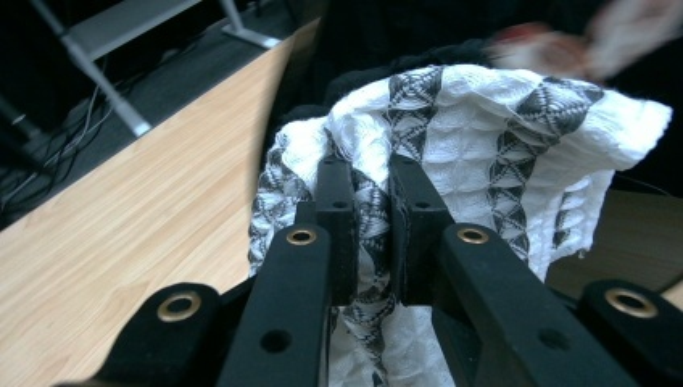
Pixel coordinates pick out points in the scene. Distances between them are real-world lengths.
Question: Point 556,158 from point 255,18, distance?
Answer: 227.4 cm

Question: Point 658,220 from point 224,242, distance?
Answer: 30.6 cm

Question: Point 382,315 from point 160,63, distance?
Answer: 220.8 cm

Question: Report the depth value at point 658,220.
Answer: 22.6 cm

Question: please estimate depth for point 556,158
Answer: 10.6 cm

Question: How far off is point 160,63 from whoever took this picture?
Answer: 190.9 cm

